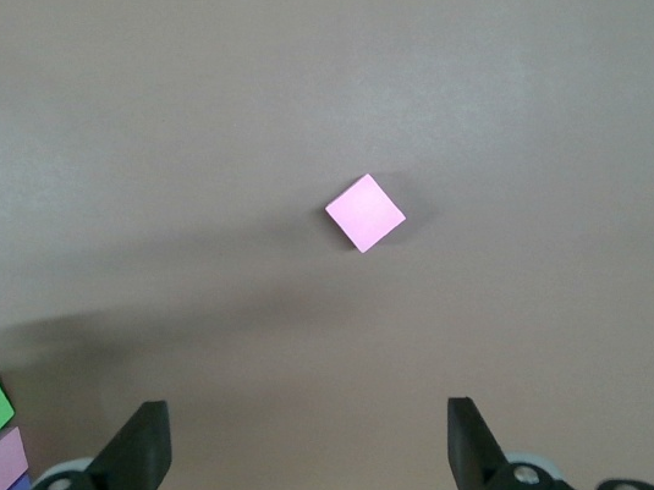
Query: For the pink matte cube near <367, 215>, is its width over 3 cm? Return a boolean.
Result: True
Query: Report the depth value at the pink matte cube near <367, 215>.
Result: The depth is 49.9 cm.
